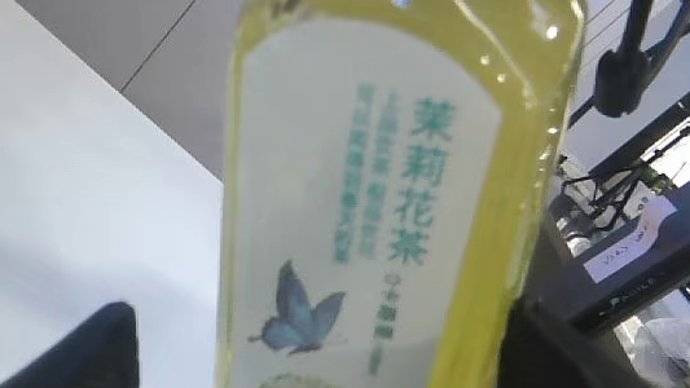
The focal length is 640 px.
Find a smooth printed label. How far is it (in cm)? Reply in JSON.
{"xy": [369, 132], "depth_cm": 9.0}
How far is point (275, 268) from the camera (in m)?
0.11
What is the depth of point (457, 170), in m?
0.09
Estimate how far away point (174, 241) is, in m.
0.63
